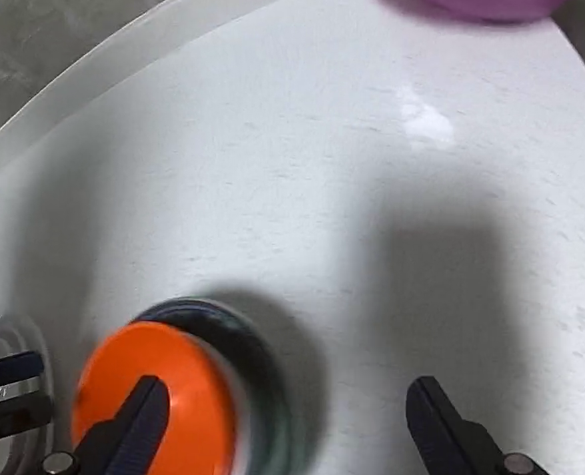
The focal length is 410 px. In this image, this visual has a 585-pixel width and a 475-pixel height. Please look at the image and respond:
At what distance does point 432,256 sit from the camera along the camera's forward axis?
221 mm

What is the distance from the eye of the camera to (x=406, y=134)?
0.26m

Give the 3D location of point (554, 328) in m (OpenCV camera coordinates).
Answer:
(0.139, 0.045, 0.178)

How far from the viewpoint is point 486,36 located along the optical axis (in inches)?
10.63

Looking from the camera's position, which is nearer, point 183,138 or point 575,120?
point 575,120

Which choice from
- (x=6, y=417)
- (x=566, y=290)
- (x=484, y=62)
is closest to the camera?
(x=6, y=417)

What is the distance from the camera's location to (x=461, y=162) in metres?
0.24

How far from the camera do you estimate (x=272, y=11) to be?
1.289ft

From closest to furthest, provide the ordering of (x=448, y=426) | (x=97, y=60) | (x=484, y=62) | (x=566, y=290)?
1. (x=448, y=426)
2. (x=566, y=290)
3. (x=484, y=62)
4. (x=97, y=60)

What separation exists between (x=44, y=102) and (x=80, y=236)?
10.56 inches

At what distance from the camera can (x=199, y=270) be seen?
0.951ft

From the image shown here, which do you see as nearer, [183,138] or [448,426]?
[448,426]

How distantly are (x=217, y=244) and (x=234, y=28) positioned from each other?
10.52 inches

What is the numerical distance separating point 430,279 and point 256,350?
10.3 cm

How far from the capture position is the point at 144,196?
0.35m

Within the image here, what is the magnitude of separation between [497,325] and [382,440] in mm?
86

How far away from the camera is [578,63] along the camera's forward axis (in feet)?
0.76

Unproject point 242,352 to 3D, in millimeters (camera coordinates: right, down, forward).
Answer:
(-24, 55, 189)

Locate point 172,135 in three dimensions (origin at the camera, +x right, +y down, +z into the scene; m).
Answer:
(-0.115, -0.099, 0.371)

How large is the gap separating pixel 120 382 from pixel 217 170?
0.19m

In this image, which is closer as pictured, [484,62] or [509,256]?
[509,256]

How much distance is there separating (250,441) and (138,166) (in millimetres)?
300

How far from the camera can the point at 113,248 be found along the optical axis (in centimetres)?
34.5
